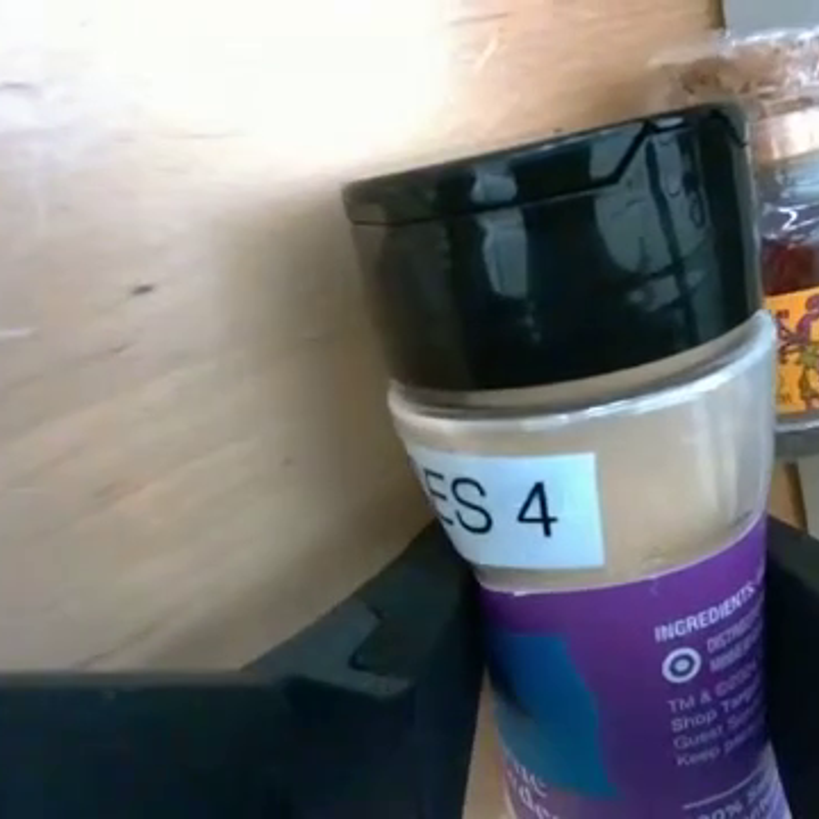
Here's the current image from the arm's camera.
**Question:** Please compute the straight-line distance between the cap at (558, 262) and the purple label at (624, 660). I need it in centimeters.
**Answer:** 4.0cm.

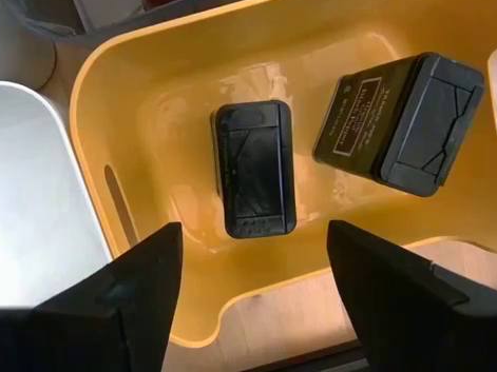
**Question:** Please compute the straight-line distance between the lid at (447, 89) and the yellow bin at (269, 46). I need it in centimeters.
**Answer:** 10.0cm.

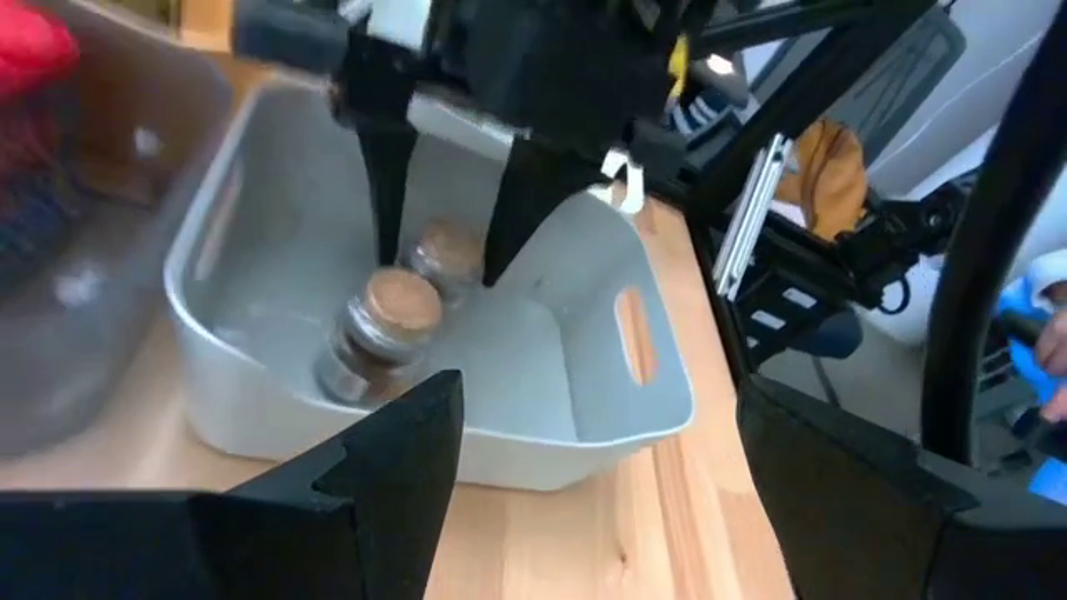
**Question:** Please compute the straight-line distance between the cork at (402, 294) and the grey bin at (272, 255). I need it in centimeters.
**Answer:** 9.3cm.

